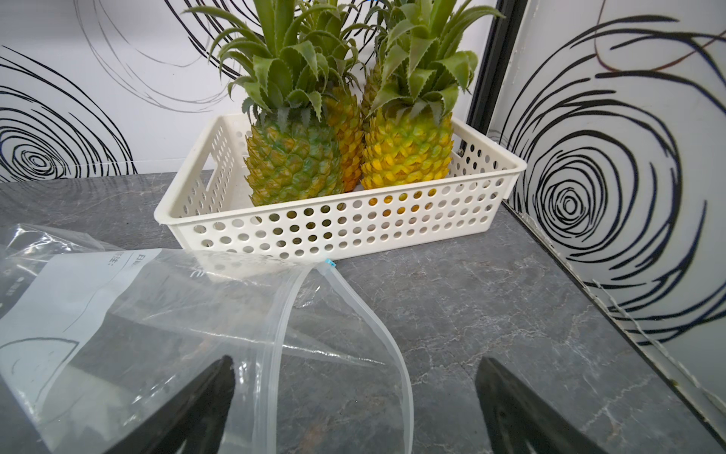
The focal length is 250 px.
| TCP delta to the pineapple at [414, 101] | 0.048 meters to the right, 0.080 meters up, 0.174 meters forward |
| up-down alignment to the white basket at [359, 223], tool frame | 0.020 meters down |
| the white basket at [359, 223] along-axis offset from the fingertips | 0.160 meters |
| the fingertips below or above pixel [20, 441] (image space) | above |
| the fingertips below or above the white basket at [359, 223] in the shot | below |
